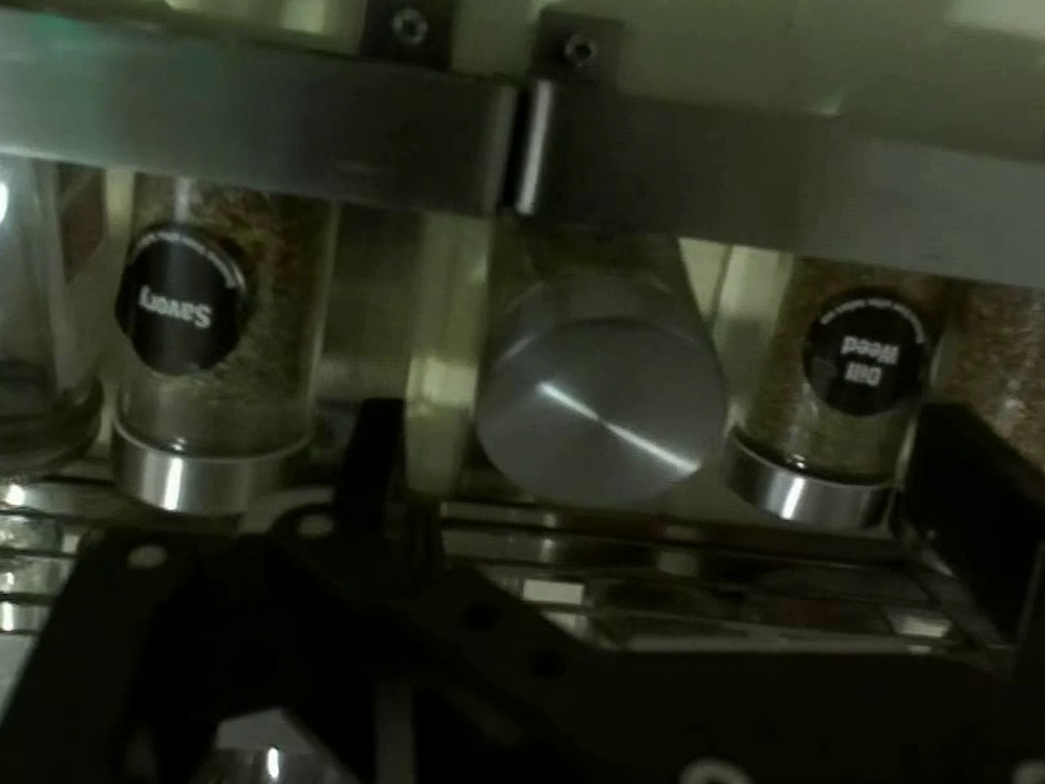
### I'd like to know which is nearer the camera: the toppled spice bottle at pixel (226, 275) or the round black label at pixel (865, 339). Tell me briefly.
The toppled spice bottle sits closer.

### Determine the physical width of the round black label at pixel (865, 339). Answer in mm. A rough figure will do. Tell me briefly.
It measures about 28 mm.

